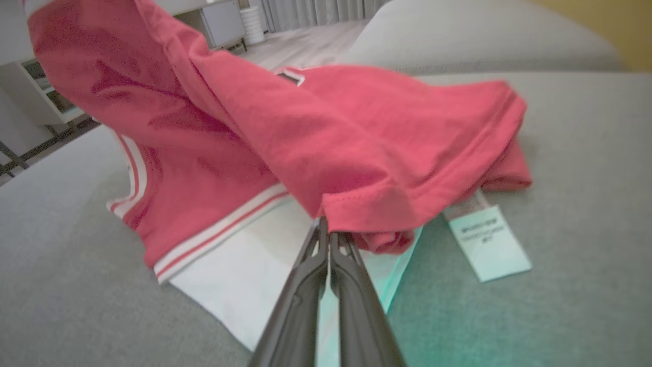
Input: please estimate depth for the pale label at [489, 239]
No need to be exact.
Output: I'd estimate 13 centimeters.
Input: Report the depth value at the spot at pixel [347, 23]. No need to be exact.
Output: Approximately 300 centimeters.
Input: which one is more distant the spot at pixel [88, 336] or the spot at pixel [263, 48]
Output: It's the spot at pixel [263, 48].
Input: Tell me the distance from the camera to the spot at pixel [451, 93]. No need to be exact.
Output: About 18 centimeters from the camera.
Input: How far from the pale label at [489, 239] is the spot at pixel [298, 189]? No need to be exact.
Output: It comes to 10 centimeters.
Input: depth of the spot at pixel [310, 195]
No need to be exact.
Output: Roughly 12 centimeters.
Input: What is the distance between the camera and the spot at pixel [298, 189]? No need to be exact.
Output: Around 12 centimeters.
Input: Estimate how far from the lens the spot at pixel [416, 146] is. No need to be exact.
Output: 15 centimeters from the camera.
